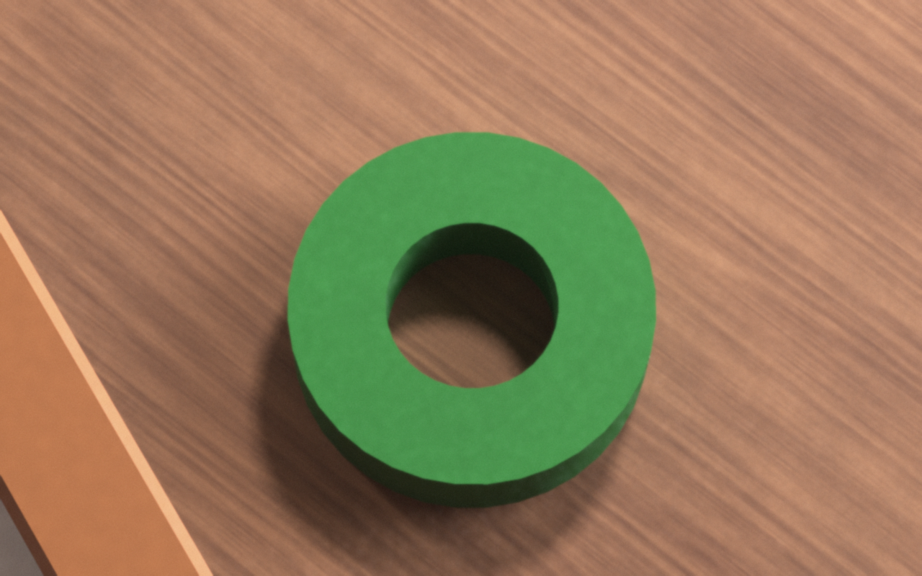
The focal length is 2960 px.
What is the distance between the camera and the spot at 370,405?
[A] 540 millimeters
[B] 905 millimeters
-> [A]
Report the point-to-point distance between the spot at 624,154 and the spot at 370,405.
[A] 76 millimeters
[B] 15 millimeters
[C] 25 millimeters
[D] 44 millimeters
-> [A]
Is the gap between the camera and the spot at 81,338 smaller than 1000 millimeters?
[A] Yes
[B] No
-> [A]
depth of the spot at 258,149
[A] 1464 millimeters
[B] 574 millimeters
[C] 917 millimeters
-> [B]
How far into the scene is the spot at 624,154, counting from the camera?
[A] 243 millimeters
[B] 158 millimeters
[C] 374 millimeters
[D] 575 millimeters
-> [D]
